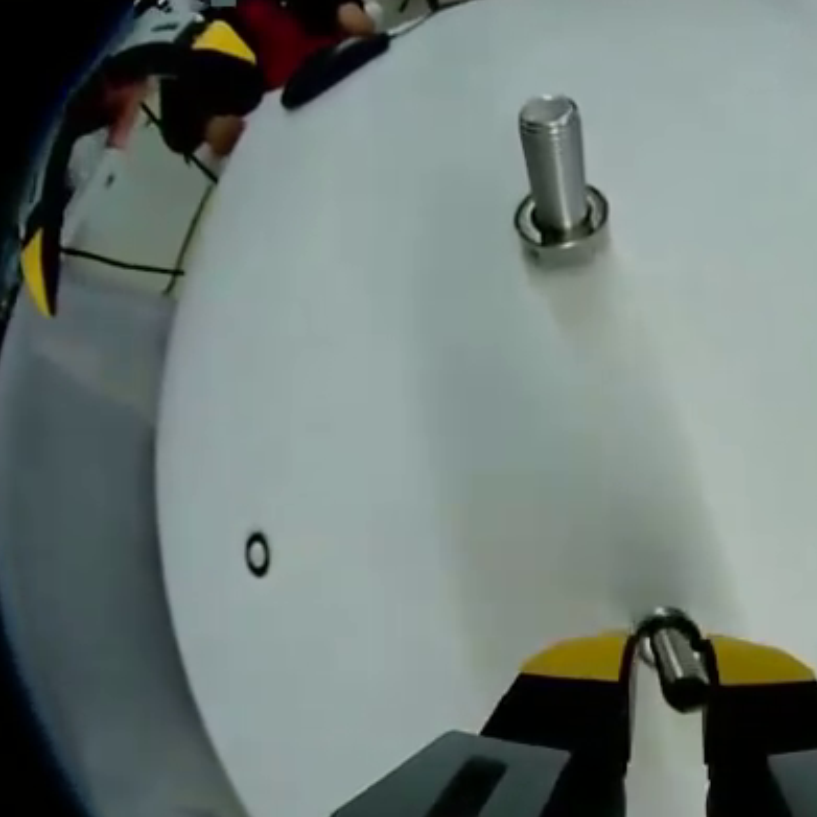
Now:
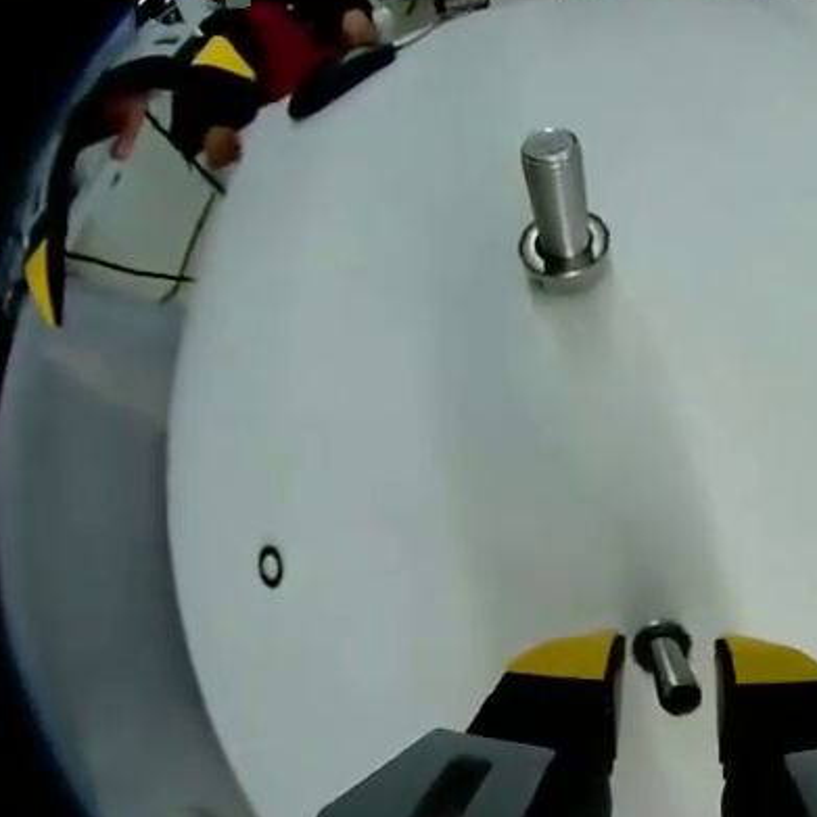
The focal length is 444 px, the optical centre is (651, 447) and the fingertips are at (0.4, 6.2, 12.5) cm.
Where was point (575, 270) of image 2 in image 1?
[573, 241]
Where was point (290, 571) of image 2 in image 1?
[277, 559]
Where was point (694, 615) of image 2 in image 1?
[696, 609]
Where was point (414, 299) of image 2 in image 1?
[406, 279]
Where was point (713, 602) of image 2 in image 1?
[715, 597]
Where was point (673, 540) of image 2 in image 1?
[673, 530]
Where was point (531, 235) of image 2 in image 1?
[528, 207]
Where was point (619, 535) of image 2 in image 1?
[615, 526]
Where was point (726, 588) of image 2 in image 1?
[727, 582]
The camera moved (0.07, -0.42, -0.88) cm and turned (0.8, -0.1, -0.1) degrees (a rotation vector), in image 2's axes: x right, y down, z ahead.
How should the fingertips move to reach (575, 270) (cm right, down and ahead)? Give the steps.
In image 1: (573, 241)
Lens distortion: too large to triangulate
Depth ≈ 15.6 cm
Right of the camera ≈ -2.9 cm
Down from the camera ≈ -6.7 cm
Offset = (right, down, depth) − fingertips = (-2.9, -6.7, 15.6) − (0.4, 6.2, 12.5) = (-3.3, -12.9, 3.1) cm
If I closed now, would that point be between the fingertips? no
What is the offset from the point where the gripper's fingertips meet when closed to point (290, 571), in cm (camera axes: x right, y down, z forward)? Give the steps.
In image 1: (277, 559)
Lens distortion: too large to triangulate
Depth ≈ 13.6 cm
Right of the camera ≈ -15.3 cm
Down from the camera ≈ 5.2 cm
Offset = (right, down, depth) − fingertips = (-15.3, 5.2, 13.6) − (0.4, 6.2, 12.5) = (-15.7, -1.0, 1.1) cm
If I closed now, would that point be between the fingertips? no
